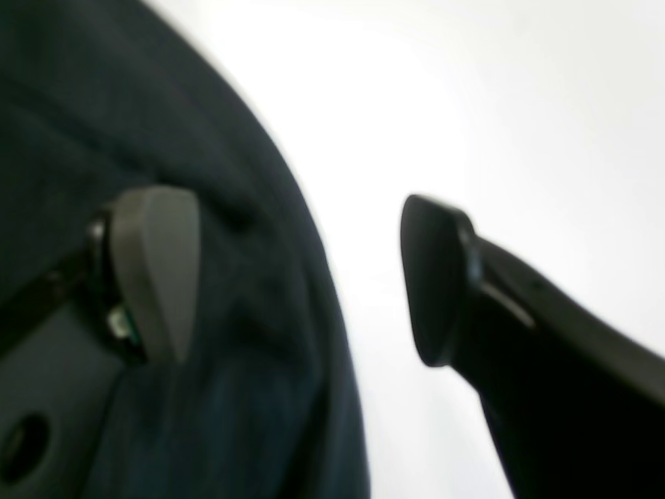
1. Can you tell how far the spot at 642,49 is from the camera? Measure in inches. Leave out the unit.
9.0
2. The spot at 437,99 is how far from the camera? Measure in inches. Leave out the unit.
8.5
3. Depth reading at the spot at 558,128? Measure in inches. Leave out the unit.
8.5
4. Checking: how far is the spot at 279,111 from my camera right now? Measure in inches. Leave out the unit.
8.2
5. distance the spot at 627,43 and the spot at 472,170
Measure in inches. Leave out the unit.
4.5
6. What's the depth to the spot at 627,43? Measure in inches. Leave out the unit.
9.1
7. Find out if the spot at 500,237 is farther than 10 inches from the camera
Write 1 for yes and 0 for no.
0
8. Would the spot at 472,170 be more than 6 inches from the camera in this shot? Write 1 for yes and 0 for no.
1
